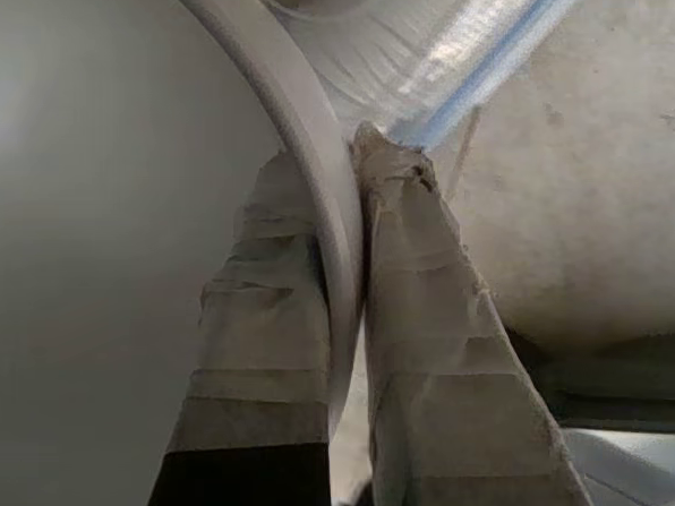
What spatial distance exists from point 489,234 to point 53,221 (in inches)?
23.11

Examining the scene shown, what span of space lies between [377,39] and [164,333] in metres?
0.244

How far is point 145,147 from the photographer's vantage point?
0.475ft

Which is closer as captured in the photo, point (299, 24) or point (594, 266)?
point (299, 24)

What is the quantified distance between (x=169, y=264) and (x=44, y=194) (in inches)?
1.22

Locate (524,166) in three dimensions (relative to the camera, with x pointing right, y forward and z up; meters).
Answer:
(0.167, 0.665, 0.078)

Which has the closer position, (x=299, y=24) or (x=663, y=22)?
(x=299, y=24)

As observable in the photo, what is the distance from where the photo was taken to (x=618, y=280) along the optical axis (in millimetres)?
686

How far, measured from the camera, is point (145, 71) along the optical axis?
0.135 metres

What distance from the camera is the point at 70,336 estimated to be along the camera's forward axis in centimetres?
15.6

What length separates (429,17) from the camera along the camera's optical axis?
343 millimetres

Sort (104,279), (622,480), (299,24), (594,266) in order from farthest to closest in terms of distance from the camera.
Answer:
(594,266) → (622,480) → (299,24) → (104,279)

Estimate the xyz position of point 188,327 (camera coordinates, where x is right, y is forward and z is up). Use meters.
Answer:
(-0.032, 0.155, -0.016)

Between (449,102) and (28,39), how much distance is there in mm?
254

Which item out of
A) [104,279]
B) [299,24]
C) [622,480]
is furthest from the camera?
[622,480]

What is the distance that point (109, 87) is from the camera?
139 millimetres

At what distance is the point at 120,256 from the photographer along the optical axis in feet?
0.506

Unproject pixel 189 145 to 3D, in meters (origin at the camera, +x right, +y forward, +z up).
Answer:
(-0.029, 0.142, 0.021)

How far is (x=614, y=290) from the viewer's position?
69.1 centimetres

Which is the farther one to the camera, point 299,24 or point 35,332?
point 299,24

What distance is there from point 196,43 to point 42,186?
0.050 m

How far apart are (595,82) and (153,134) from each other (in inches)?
21.55

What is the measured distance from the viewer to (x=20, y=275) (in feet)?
0.512
